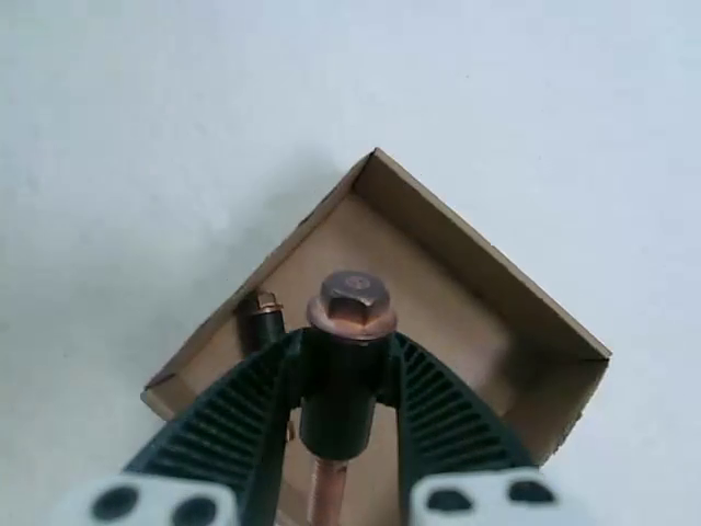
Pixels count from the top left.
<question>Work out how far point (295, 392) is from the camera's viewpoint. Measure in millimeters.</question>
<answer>Seen from the camera, point (295, 392) lies at a depth of 121 millimeters.</answer>
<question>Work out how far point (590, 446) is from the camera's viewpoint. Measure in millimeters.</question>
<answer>Seen from the camera, point (590, 446) lies at a depth of 274 millimeters.</answer>
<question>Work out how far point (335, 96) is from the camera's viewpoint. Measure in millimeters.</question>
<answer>Seen from the camera, point (335, 96) lies at a depth of 281 millimeters.</answer>
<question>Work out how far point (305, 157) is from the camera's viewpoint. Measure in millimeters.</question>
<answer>Seen from the camera, point (305, 157) lies at a depth of 272 millimeters.</answer>
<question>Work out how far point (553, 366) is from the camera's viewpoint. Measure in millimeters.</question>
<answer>Seen from the camera, point (553, 366) lies at a depth of 265 millimeters.</answer>
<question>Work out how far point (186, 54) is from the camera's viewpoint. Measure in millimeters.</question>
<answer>Seen from the camera, point (186, 54) lies at a depth of 270 millimeters.</answer>
